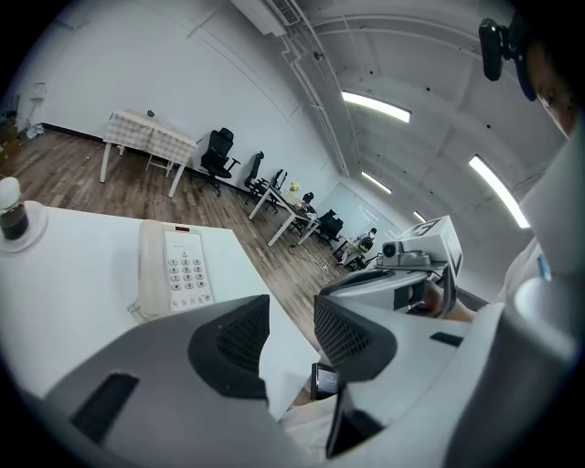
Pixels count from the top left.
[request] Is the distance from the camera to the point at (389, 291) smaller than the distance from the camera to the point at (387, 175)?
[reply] yes
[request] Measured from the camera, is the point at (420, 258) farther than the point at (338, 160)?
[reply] no
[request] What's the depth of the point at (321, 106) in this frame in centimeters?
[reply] 240
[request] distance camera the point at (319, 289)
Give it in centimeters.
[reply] 225
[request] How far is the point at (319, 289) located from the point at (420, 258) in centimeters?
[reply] 237
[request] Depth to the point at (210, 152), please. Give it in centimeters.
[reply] 202
